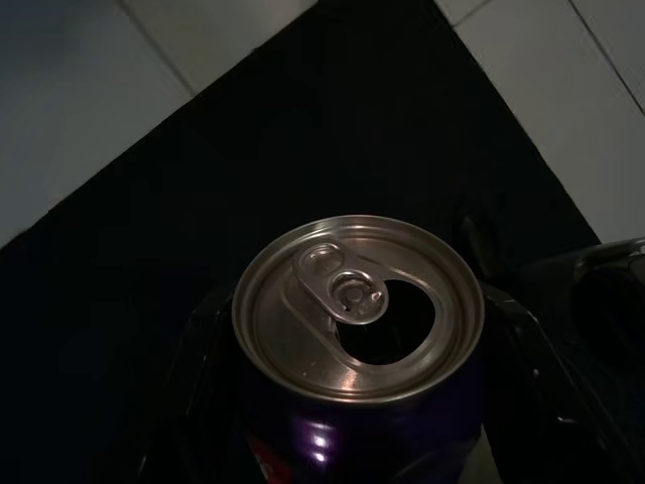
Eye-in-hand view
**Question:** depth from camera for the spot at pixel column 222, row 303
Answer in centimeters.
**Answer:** 8.2 cm from the camera.

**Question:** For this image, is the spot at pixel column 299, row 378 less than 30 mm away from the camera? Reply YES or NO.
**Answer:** NO.

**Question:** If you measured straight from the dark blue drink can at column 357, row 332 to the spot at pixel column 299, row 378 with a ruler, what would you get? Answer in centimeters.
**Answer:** Around 1.4 cm, point to point.

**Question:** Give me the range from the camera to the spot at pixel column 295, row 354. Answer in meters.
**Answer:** Its depth is about 0.073 m.

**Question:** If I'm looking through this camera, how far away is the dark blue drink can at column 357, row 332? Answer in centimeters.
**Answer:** Looks like 7.6 cm.

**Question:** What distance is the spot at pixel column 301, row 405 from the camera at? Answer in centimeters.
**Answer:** Maybe 6.7 cm.

